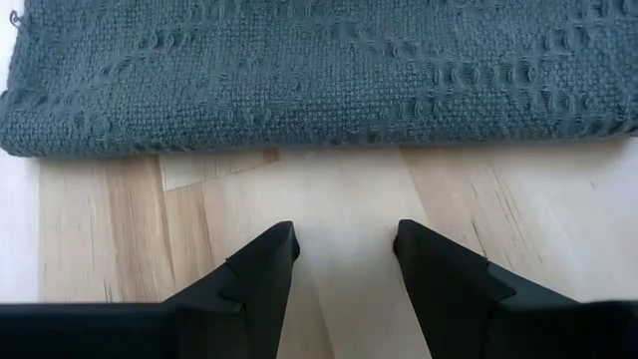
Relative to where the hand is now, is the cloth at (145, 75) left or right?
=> left
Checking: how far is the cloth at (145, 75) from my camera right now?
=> 12.5 cm
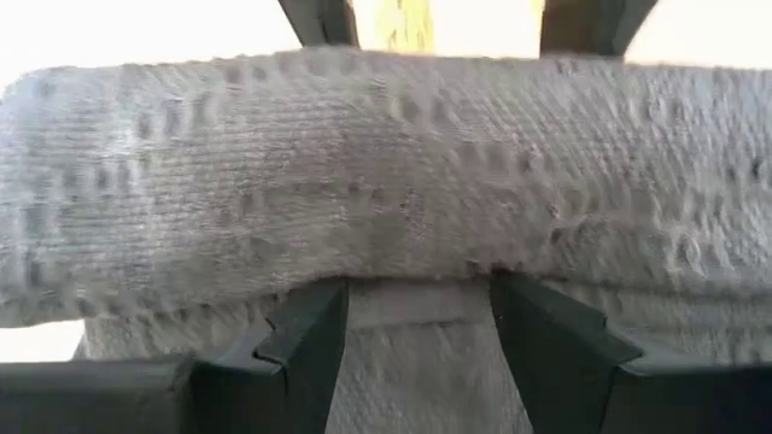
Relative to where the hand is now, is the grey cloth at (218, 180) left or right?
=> left
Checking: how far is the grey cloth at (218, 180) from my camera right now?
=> 9.2 cm
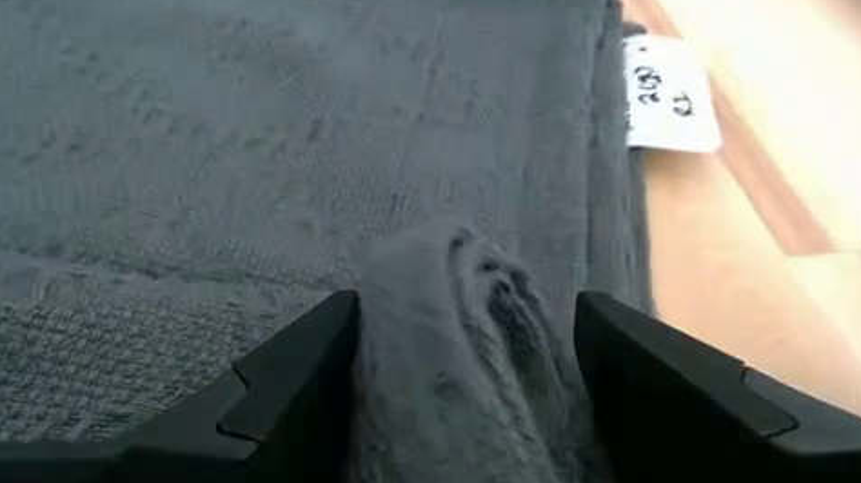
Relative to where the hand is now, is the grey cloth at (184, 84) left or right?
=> left
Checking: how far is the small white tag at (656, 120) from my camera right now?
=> 17.7 cm
